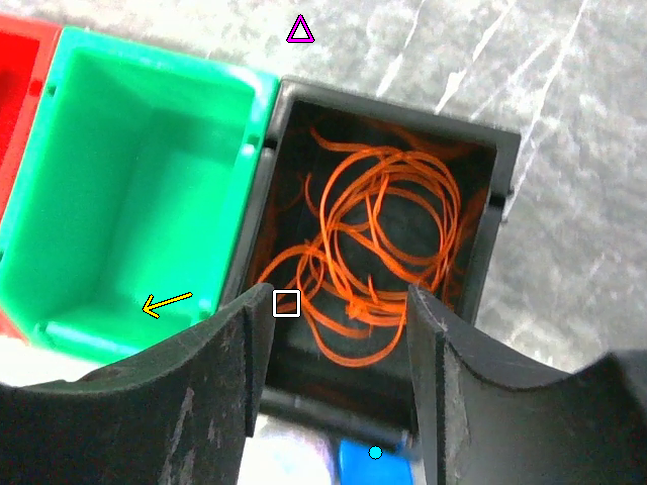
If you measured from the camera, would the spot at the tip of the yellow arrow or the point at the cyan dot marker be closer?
the point at the cyan dot marker
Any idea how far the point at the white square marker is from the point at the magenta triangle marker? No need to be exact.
about 7 inches
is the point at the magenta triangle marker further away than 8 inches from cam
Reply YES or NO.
YES
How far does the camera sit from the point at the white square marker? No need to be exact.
about 11 inches
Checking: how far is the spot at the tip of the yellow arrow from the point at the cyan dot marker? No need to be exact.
about 7 inches
